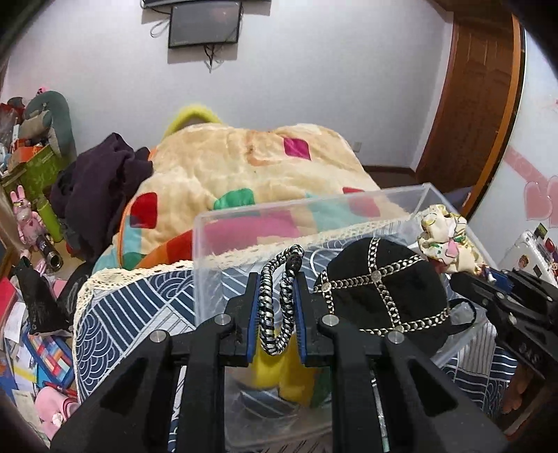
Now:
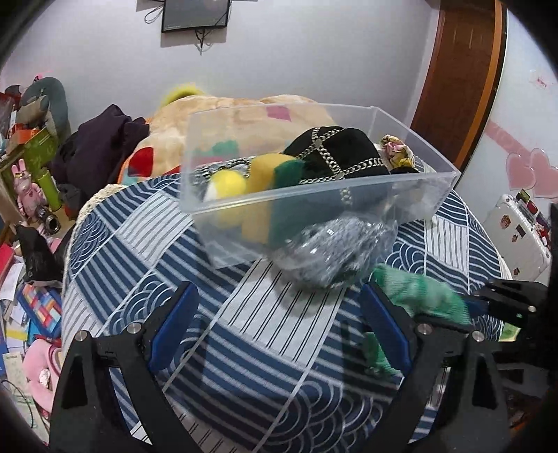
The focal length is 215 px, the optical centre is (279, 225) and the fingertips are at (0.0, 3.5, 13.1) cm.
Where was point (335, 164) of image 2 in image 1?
[396, 313]
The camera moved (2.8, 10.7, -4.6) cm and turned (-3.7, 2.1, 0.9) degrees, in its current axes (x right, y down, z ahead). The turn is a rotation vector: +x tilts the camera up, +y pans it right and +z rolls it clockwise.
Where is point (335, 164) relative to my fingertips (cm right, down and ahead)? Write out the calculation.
Same point in image 1: (396, 313)
Lens distortion: too large to triangulate
Estimated depth ~ 18.0 cm
Right of the camera ~ 5.0 cm
Down from the camera ~ -5.3 cm
From the fingertips = (right, down, depth) - fingertips = (5.0, -5.3, 18.0) - (0.0, 3.5, 13.1) = (5.0, -8.8, 4.9) cm
Would the fingertips close on that exact spot? no
